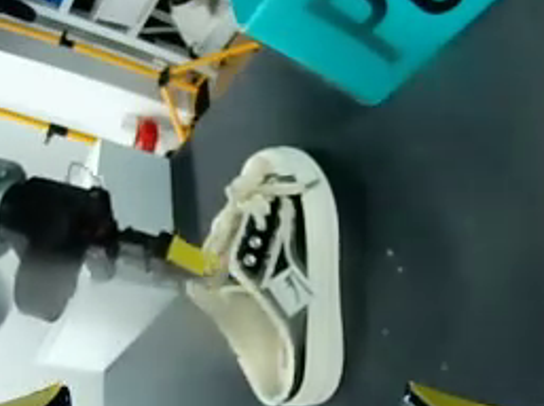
Prompt: between point (360,83) and point (159,134) which is further from camera
Response: It's point (159,134).

Prompt: 56 centimetres — is point (153,197) closer than that to the camera? (yes/no)
Response: No

Prompt: Between point (102,34) and point (360,83), how far is it?
Response: Somewhere around 232.2 centimetres.

Prompt: how far behind point (291,81), depth-wise, is point (102,34)?
Response: Around 173.5 centimetres, I think.

Prompt: the depth at point (191,193)?
Response: It's 70.1 centimetres away.

Prompt: depth of point (346,223)
Response: 40.7 centimetres.

Prompt: What's the 3D distance point (346,223) to point (153,197)?
Response: The distance is about 43.1 centimetres.

